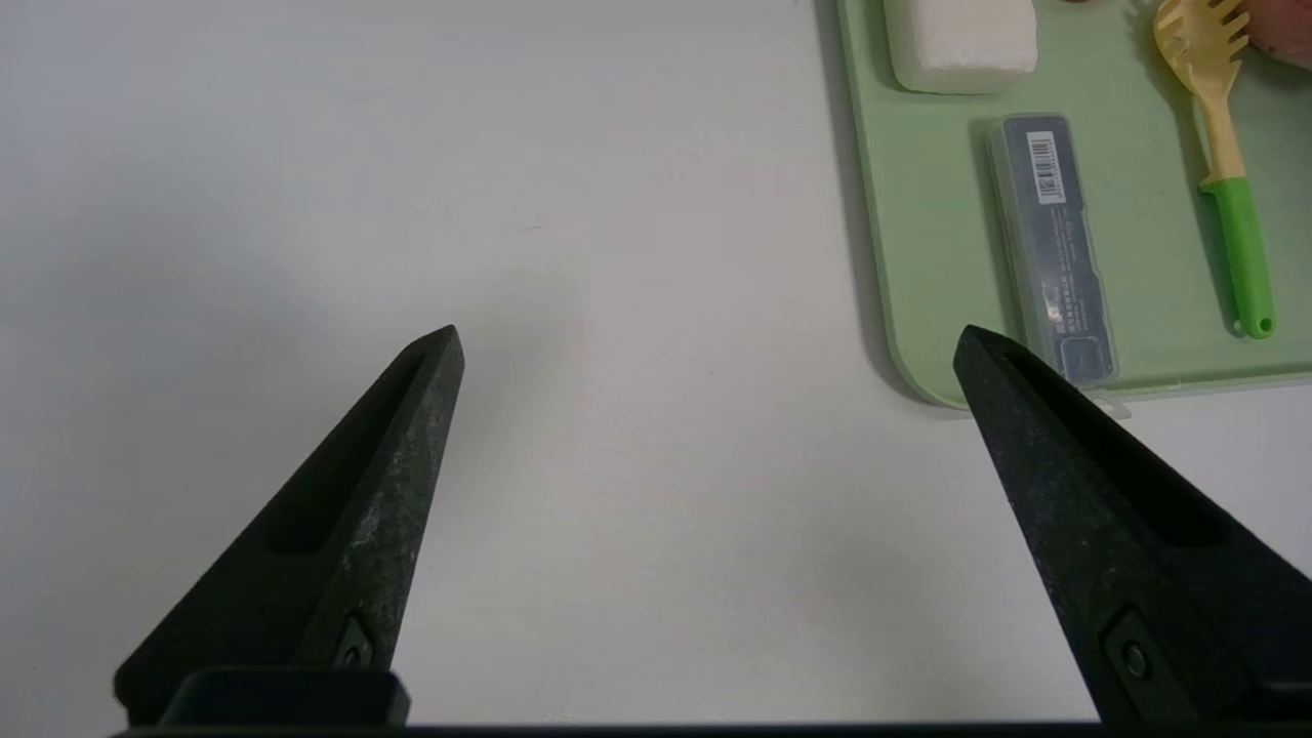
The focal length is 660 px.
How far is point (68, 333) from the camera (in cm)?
25.3
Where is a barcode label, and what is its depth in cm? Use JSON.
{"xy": [1050, 188], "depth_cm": 29.6}
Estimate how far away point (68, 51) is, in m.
0.269
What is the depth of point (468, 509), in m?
0.262
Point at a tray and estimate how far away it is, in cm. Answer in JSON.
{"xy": [1104, 83], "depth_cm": 32.5}
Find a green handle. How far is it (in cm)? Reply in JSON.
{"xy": [1232, 191], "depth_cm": 31.1}
